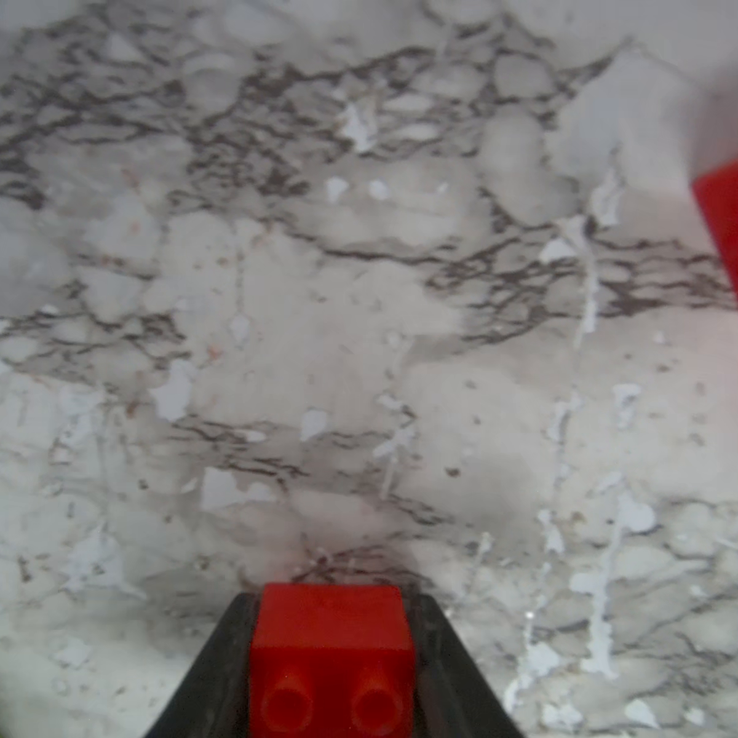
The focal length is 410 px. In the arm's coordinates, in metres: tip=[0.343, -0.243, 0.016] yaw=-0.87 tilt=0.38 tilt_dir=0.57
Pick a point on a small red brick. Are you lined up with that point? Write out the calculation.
Small red brick: at (331, 659)
Where the gripper would land: (329, 610)
Error right in the picture ≈ -0.001 m
Error up in the picture ≈ 0.006 m, after correcting for the viewing angle (in raw pixels, the point is below the landing spot)
Picture right, in the arm's axes = (cos(yaw), sin(yaw)) = (cos(-0.87), sin(-0.87)) = (0.645, -0.764)
Picture up, in the arm's axes = (-sin(yaw), cos(yaw)) = (0.764, 0.645)
Move = error right × picture right + error up × picture up = -0.001 × (0.645, -0.764) + 0.006 × (0.764, 0.645) = (0.004, 0.005) m
New position = tip + move = (0.343, -0.243) + (0.004, 0.005) = (0.347, -0.238) m
Distance to move = √(0.004² + 0.005²) = 0.006 m
Lined up (within 0.02 m)? 0.006 < 0.02, so yes
